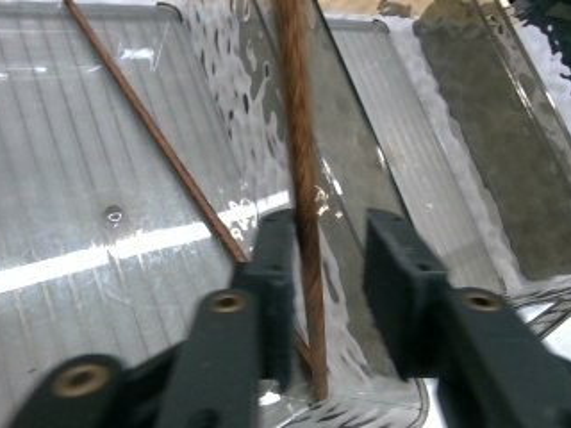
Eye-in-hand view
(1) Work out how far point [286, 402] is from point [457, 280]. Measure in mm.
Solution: Around 157 millimeters.
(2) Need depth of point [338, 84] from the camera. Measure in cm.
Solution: Around 19.2 centimeters.
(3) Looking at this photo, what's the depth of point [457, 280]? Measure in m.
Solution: Its depth is about 0.279 meters.
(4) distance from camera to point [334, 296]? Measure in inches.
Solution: Roughly 7.0 inches.
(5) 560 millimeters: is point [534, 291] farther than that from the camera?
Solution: no
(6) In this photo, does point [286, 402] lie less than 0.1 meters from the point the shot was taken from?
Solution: no
